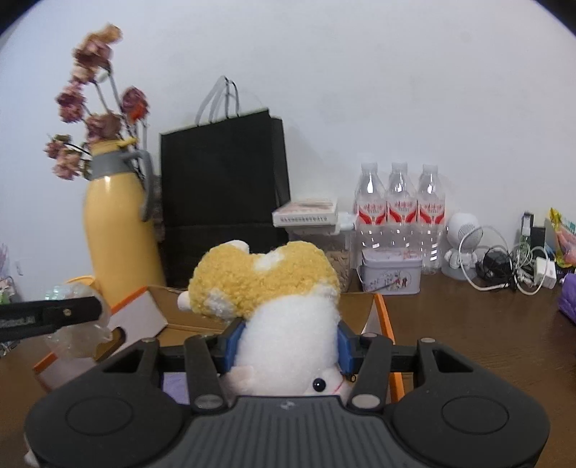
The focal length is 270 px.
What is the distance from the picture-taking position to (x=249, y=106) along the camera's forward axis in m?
0.510

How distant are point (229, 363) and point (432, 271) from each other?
529 mm

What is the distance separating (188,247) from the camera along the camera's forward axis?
1.701 feet

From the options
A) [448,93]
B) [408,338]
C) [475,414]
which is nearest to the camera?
[475,414]

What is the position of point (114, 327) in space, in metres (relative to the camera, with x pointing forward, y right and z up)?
(0.284, -0.223, -0.087)

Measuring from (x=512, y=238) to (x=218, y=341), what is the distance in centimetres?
67.6

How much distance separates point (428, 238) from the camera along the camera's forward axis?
47.9 cm

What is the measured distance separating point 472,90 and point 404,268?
437 mm

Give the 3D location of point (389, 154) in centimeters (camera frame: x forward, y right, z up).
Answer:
(48.7, 20.5, 21.2)

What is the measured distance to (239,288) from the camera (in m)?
0.145

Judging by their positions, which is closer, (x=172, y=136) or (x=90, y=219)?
(x=90, y=219)

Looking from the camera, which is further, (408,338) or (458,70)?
(458,70)

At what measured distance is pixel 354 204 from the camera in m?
0.517

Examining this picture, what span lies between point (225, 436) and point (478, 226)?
0.556 meters

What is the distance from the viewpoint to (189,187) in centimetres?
48.6

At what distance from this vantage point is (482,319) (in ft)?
1.052

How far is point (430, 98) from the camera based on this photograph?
1.396 ft

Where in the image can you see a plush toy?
(274,288)
